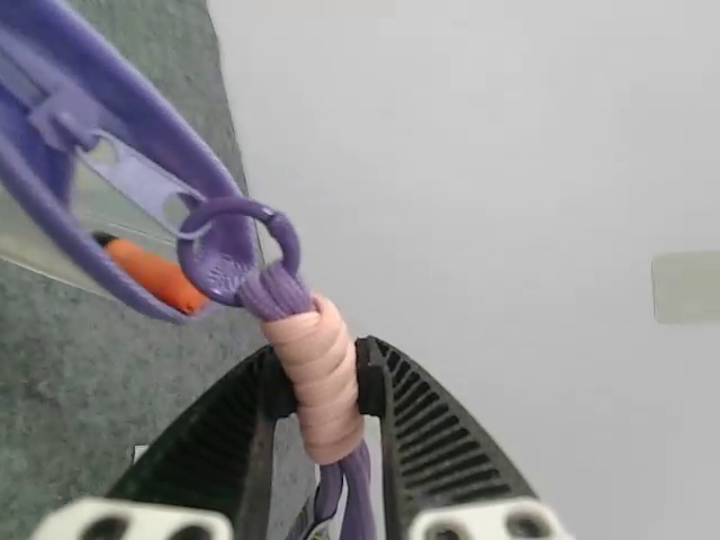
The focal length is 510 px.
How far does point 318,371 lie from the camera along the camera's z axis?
0.357 feet

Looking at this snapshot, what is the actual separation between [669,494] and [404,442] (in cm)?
39.9

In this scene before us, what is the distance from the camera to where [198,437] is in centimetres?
9.2

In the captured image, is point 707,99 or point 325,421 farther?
point 707,99

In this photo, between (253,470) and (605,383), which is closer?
(253,470)

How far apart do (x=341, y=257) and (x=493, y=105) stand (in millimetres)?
171

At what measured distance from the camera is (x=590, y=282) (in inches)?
14.60

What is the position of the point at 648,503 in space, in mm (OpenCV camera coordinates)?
(225, 182, 391)

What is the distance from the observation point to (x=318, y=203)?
0.436 m

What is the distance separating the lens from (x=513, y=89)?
367mm

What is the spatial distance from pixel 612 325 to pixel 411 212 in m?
0.169

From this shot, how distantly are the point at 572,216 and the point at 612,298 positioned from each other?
6.6 centimetres

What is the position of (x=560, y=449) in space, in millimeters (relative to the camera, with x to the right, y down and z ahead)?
(161, 143, 400)

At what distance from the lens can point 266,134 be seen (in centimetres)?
43.6

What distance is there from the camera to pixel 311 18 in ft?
1.338

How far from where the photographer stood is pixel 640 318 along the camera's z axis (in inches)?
14.37

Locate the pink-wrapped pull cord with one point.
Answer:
[321,383]
